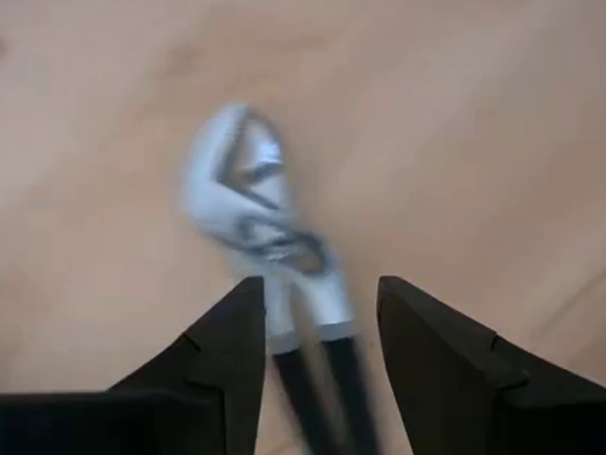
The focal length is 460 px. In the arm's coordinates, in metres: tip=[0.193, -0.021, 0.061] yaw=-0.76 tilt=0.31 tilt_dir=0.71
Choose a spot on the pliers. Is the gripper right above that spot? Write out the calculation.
Pliers: pixel (273, 250)
Where the gripper would land: (305, 264)
Error right in the image ~ -0.012 m
Error up in the image ~ 0.005 m
Image right, in the arm's axes = (cos(yaw), sin(yaw)) = (cos(-0.76), sin(-0.76)) = (0.725, -0.689)
Image up, in the arm's axes = (-sin(yaw), cos(yaw)) = (0.689, 0.725)
Move = error right * image right + error up * image up = -0.012 * (0.725, -0.689) + 0.005 * (0.689, 0.725) = (-0.005, 0.012) m
Target = tip + move = (0.193, -0.021) + (-0.005, 0.012) = (0.188, -0.009) m
Distance to move = sqrt((-0.005)**2 + 0.012**2) = 0.013 m
Lined up (within 0.02 m)? 0.013 < 0.02, so yes
